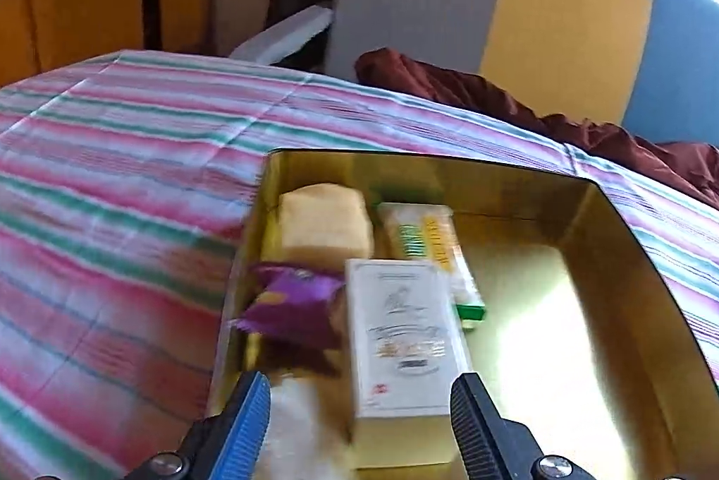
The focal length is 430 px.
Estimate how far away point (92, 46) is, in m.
0.77
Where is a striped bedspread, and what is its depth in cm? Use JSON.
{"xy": [65, 211], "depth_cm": 31.1}
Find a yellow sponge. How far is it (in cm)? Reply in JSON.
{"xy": [322, 221], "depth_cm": 27.6}
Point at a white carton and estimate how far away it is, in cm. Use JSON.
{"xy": [402, 345], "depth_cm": 18.9}
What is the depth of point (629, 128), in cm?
88.5
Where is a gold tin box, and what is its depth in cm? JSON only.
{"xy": [672, 308], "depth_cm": 23.5}
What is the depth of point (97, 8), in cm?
73.1
